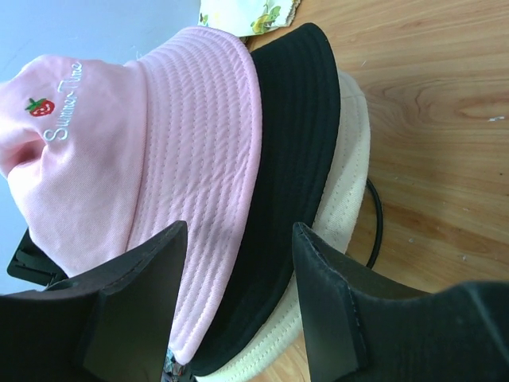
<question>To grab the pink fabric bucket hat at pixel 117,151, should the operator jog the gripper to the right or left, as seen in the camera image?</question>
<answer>left</answer>
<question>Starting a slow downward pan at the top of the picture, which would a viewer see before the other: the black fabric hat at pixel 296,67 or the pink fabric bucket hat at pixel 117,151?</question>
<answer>the black fabric hat</answer>
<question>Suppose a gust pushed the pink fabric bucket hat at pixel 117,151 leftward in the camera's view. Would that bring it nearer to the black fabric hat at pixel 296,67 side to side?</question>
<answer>no</answer>
